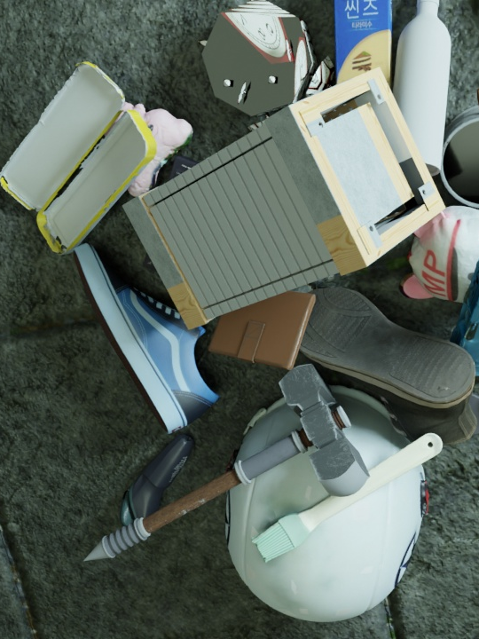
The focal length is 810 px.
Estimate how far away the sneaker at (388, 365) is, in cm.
88.3
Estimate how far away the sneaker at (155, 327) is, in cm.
95.4
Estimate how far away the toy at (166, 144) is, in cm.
89.5
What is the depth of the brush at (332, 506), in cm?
82.4
